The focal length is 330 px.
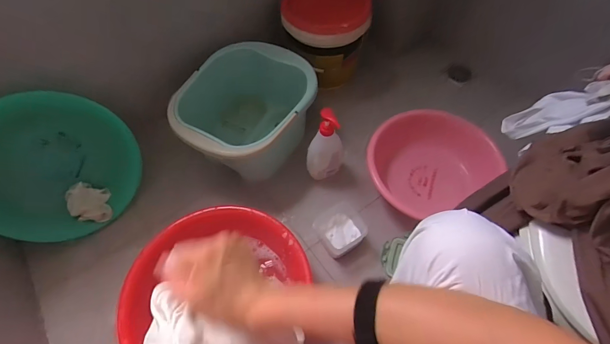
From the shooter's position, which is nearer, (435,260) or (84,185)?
(435,260)

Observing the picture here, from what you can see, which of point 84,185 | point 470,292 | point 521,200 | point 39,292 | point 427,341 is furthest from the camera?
point 84,185

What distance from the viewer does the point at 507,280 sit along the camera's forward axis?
12.10 inches

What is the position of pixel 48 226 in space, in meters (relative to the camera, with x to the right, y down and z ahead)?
(-0.638, 0.136, 0.817)

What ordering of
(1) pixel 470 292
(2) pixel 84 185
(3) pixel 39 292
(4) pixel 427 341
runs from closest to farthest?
(4) pixel 427 341 < (1) pixel 470 292 < (3) pixel 39 292 < (2) pixel 84 185

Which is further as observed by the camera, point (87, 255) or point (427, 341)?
point (87, 255)

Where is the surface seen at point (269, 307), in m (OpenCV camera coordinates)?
(-0.037, 0.139, 0.337)

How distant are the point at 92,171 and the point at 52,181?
0.088m

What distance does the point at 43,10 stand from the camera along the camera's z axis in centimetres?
82.9

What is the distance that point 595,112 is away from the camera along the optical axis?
422 millimetres

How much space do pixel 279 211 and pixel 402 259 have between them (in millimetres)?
530

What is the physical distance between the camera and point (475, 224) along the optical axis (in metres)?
0.346

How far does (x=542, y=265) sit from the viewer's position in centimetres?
39.9

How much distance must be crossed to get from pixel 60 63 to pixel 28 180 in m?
0.326

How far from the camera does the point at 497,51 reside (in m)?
1.026

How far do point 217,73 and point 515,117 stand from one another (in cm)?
71.4

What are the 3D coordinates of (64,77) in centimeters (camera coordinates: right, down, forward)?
(-66.0, -25.7, 90.1)

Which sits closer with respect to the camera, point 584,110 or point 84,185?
point 584,110

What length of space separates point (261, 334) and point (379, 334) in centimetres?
14.8

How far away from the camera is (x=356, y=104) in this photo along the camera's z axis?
3.476ft

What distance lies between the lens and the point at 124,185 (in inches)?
35.47

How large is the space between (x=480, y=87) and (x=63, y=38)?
1.272m

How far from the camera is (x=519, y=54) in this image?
37.34 inches
